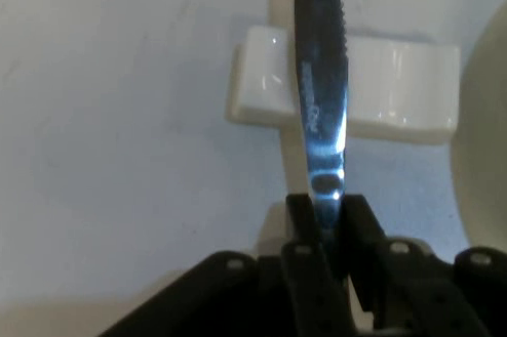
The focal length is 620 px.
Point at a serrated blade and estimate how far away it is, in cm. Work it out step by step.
Pixel: (321, 58)
Opposite edges: (295, 54), (345, 53)
Span in the image = √((345 - 295)² + (54 - 53)²) = 50 px
True span ≈ 1.4 cm
Distance = focal length · true span / span in the image = 620 · 1.4 / 50 = 17.4 cm
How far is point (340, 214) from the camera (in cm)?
17.4
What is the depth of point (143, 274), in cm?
21.4
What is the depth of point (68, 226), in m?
0.220
